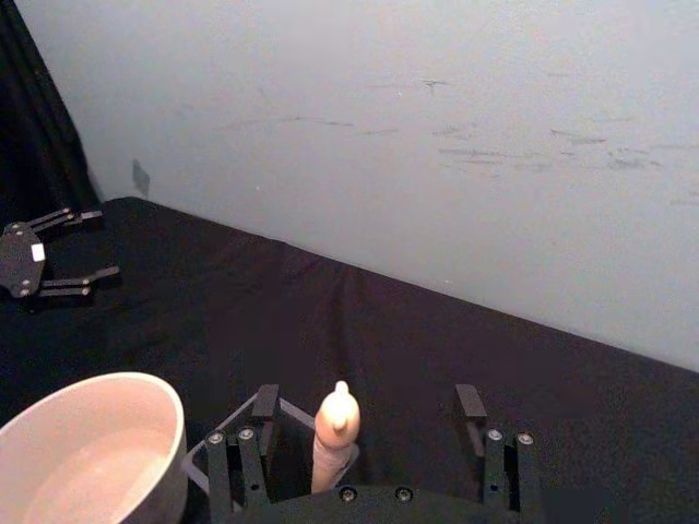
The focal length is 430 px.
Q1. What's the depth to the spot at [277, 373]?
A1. Looks like 395 mm.

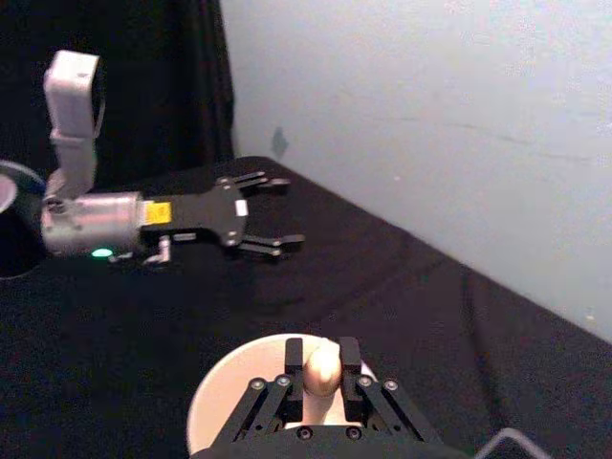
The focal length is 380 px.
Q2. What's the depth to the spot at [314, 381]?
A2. Looks like 145 mm.

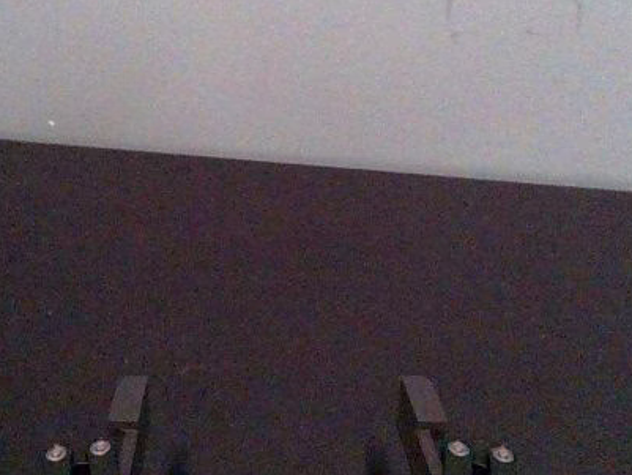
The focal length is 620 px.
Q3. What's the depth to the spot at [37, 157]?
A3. Looks like 402 mm.

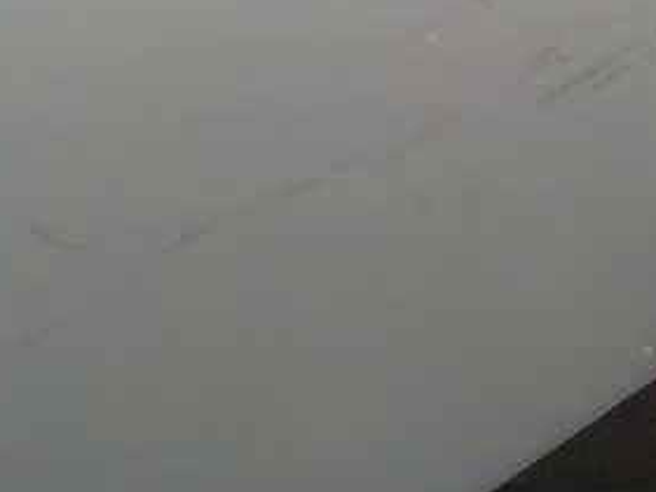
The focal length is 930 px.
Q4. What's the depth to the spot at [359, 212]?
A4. Looks like 389 mm.

